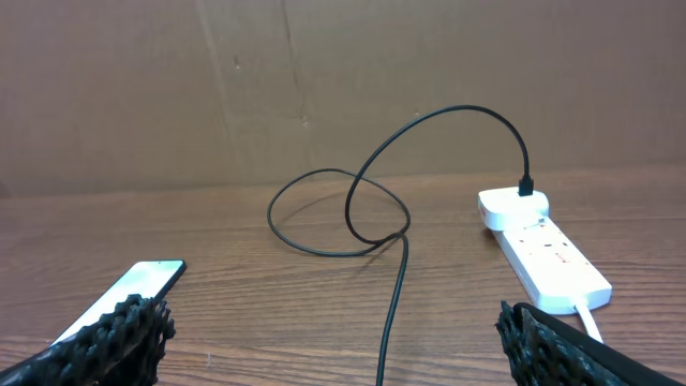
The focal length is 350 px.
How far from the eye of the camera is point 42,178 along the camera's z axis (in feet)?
2.618

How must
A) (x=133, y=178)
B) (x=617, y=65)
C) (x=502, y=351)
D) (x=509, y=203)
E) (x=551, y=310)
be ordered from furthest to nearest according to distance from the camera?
1. (x=133, y=178)
2. (x=617, y=65)
3. (x=509, y=203)
4. (x=551, y=310)
5. (x=502, y=351)

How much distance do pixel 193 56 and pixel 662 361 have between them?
700mm

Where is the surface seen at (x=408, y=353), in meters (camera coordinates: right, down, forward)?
(0.059, 0.137, 0.294)

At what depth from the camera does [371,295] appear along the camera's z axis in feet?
1.190

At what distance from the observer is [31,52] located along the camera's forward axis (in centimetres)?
65.8

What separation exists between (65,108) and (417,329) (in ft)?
2.603

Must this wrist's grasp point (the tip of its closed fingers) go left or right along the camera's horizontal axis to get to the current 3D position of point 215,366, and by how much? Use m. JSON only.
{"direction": "left", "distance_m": 0.110}

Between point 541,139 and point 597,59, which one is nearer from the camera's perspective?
point 597,59

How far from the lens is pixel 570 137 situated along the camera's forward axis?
0.551 m

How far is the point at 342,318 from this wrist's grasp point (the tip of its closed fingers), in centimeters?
26.0

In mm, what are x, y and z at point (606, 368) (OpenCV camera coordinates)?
(48, 32, 63)

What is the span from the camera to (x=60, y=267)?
0.492 metres

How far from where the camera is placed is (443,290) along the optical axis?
356 millimetres

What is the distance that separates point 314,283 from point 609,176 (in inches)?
18.78

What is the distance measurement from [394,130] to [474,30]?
0.189 m

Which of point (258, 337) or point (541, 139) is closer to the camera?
point (258, 337)

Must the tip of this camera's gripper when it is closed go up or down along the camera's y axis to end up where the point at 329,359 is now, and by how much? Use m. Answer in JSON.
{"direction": "down", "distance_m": 0.110}

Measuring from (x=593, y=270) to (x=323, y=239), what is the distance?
299 mm

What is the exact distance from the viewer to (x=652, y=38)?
47.7cm

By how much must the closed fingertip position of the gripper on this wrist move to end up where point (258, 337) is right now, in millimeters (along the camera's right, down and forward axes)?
(-77, 104, 236)

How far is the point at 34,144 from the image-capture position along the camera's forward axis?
2.486 feet

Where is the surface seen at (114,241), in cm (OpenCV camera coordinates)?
(-35.5, 8.0, 54.3)

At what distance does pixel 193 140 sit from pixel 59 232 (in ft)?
0.898

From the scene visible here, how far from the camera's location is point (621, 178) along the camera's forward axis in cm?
51.8

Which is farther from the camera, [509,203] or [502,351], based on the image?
[509,203]

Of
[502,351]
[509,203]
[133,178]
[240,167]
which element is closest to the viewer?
[502,351]
